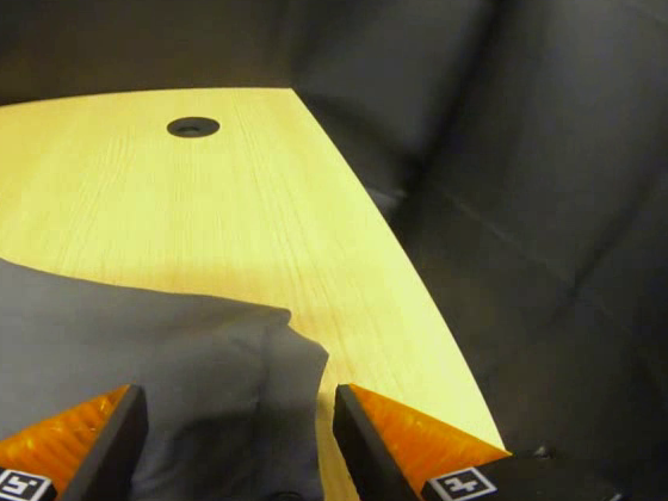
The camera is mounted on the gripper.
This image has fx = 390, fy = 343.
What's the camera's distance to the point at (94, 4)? It's roughly 0.27 meters from the lens.
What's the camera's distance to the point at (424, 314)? It's roughly 0.22 meters from the lens.
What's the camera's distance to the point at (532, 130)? It's roughly 0.38 meters from the lens.
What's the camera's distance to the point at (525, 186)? It's roughly 0.41 meters from the lens.
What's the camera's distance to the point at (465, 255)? It's roughly 0.49 meters from the lens.
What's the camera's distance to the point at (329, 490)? It's roughly 0.14 meters from the lens.
